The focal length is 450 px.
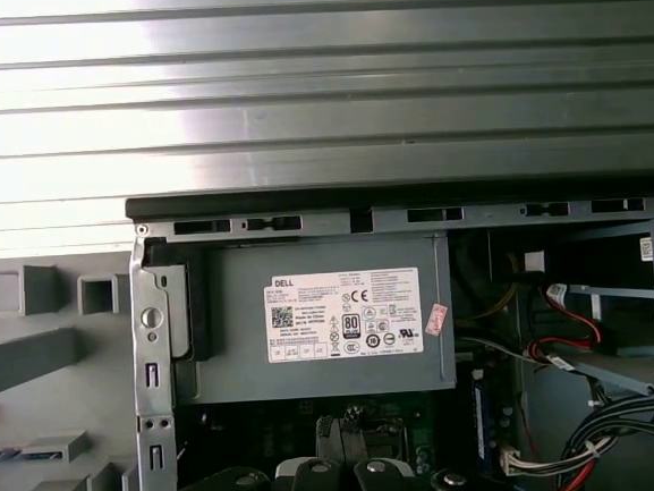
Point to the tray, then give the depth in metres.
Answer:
(19, 367), 0.284 metres

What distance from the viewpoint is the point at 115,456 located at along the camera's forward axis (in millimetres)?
356

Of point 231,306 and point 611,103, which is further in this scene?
point 611,103

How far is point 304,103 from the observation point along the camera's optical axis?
1.275 ft

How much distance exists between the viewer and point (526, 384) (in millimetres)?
374

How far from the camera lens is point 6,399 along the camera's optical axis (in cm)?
35.3

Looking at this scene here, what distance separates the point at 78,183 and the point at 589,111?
1.461ft

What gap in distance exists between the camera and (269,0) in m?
0.393

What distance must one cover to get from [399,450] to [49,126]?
0.398 metres

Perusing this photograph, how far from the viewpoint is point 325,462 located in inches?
4.26

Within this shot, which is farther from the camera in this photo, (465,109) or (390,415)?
(465,109)

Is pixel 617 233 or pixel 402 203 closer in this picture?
pixel 402 203

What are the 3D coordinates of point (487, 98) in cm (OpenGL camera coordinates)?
(13.9, 12.8, -39.7)

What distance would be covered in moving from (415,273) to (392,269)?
12 millimetres

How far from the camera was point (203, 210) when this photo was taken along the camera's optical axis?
21.0 cm

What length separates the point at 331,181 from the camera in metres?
0.385

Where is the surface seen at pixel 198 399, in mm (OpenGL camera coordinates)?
(-63, -76, -216)

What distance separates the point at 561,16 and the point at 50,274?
0.490 meters
